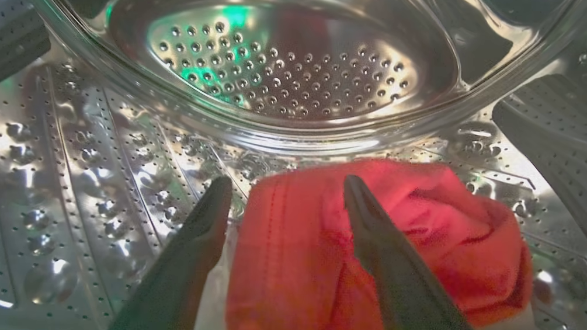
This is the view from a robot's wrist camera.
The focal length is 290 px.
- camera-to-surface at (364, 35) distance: 270 millimeters
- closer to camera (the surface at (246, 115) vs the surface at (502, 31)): the surface at (502, 31)
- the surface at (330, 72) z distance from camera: 298 millimeters
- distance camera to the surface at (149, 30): 269 millimeters
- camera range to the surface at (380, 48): 277 millimeters
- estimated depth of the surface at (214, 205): 88 millimeters
